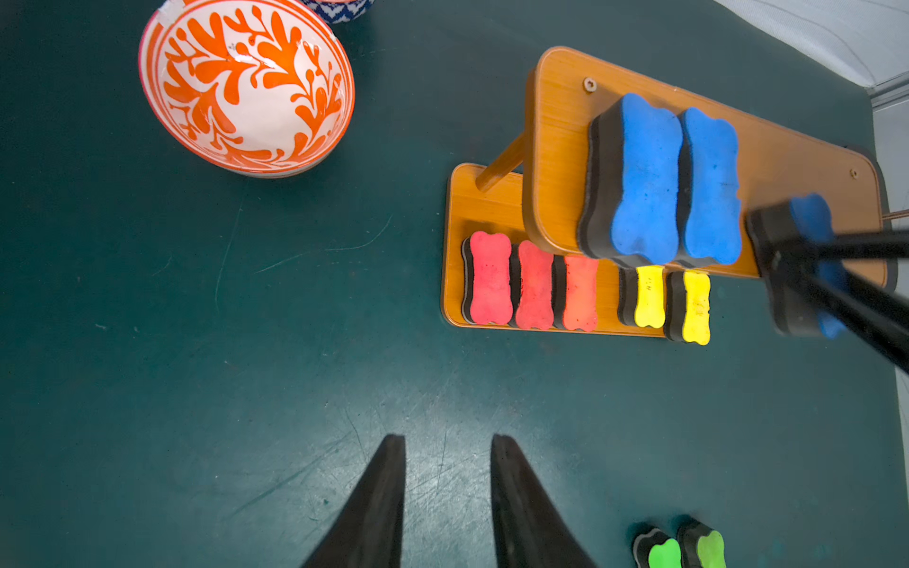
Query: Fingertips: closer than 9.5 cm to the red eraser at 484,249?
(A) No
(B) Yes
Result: A
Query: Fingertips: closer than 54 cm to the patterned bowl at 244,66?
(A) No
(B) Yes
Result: B
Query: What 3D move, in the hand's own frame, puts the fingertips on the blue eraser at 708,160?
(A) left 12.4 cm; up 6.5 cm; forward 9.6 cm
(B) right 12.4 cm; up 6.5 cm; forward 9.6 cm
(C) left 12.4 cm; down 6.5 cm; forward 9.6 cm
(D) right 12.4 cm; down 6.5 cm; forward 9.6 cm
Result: B
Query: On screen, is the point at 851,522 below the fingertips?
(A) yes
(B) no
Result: A
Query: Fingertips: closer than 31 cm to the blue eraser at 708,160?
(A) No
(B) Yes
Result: B
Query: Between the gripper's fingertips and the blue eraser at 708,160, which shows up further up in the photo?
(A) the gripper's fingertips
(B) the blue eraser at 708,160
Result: B
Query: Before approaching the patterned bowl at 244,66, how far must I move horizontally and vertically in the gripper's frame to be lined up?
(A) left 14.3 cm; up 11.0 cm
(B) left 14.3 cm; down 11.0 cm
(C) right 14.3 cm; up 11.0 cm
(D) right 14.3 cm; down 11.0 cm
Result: A
